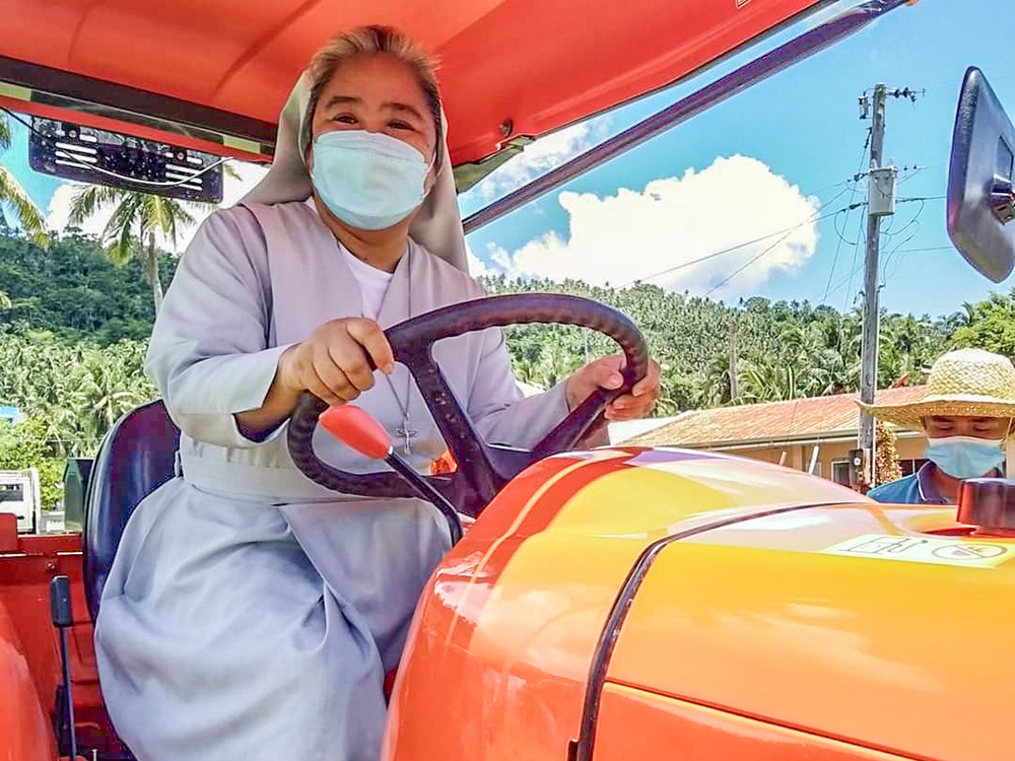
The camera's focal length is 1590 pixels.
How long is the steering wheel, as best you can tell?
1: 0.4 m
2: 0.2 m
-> 1
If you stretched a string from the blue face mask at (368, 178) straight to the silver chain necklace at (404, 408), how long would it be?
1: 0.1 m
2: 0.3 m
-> 2
